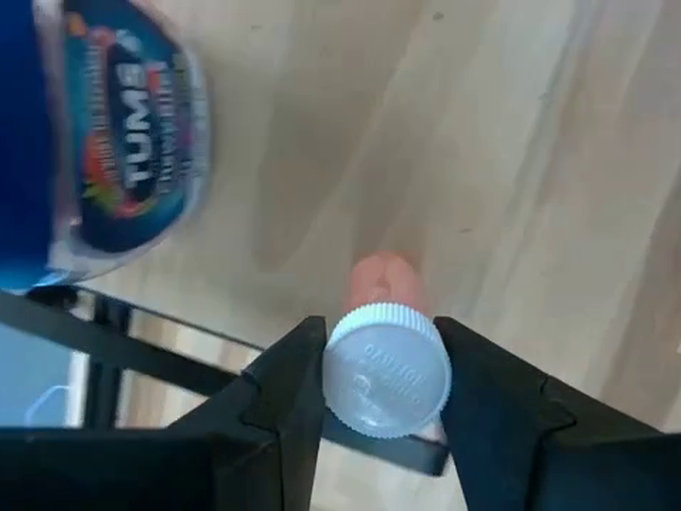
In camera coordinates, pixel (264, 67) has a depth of 291mm.
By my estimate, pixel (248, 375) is 74mm from the camera.
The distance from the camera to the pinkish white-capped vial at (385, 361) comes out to 87mm.
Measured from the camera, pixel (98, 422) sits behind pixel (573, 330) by 61mm.
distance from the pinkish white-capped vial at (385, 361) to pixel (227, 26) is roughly 273mm
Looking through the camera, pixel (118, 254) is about 115mm away.
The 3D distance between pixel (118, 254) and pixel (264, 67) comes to 212mm.
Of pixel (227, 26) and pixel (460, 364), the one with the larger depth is pixel (227, 26).
